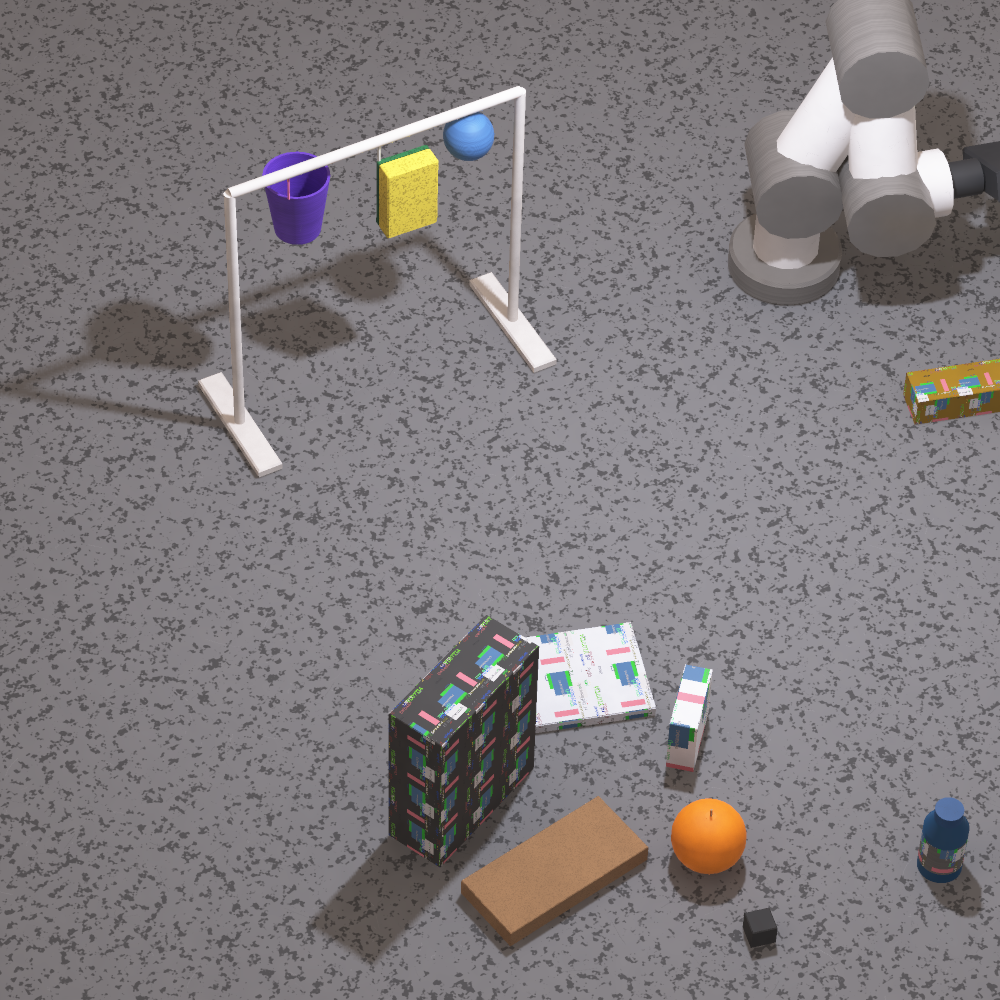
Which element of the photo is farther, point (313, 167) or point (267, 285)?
point (267, 285)

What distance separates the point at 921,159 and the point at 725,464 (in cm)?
42.1

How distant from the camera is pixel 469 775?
3.881 metres

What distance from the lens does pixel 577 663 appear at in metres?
4.105

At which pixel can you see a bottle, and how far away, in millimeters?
(943, 841), 3887 millimeters

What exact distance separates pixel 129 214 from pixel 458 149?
0.570 meters

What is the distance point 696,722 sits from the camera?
13.046 ft

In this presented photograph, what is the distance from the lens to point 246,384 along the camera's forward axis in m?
4.382

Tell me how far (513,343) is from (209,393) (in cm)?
36.3

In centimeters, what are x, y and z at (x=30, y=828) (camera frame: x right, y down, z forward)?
(-49.1, 34.4, 396.1)

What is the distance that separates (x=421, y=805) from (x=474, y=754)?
0.256ft

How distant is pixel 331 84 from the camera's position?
471.9 centimetres

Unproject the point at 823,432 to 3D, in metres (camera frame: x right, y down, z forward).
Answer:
(0.372, -0.078, 4.352)

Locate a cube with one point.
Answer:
[760, 927]

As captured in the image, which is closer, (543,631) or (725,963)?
(725,963)

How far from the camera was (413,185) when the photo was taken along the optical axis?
414.8cm

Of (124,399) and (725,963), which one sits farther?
(124,399)

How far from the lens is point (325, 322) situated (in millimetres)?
4450

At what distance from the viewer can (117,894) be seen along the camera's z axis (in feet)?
12.822
